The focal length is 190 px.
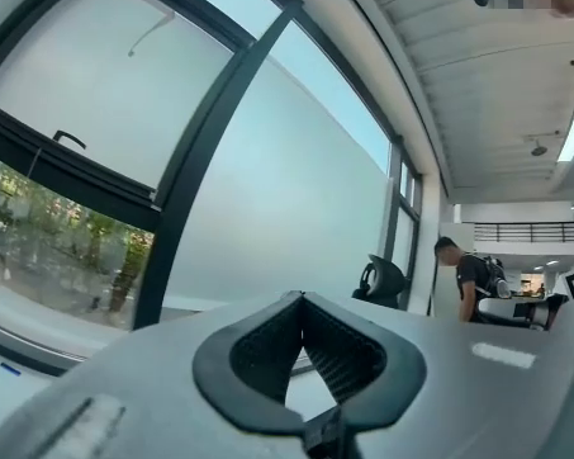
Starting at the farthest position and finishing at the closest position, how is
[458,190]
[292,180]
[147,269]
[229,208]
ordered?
[458,190]
[292,180]
[229,208]
[147,269]

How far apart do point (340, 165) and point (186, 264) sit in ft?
3.37

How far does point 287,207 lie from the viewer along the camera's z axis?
36.18 inches

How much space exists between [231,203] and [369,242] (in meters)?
1.20

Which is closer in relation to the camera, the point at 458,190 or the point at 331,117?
the point at 331,117

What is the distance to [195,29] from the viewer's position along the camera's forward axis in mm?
502

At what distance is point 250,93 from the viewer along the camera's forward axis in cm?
71.3

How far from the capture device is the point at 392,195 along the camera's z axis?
165.5 centimetres

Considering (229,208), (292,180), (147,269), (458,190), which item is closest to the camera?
(147,269)

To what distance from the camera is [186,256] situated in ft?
2.14

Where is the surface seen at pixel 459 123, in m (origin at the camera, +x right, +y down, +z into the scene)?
(1.959, -1.121, 1.467)

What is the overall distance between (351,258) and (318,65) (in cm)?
136.4

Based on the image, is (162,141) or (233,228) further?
(233,228)

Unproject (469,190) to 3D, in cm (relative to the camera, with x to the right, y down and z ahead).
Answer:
(323.3, -55.7, 252.2)

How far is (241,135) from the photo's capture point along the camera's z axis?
0.72 metres

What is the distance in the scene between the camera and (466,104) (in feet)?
3.92

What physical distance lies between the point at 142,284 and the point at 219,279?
0.30 meters

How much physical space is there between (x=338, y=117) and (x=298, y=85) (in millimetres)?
393

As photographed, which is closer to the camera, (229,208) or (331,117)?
(229,208)

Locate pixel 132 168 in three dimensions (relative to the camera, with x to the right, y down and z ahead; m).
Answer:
(-0.510, -0.181, 0.511)

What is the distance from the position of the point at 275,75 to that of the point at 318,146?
1.505ft

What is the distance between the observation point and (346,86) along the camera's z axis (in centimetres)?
118.1

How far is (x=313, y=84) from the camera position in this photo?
0.95 metres
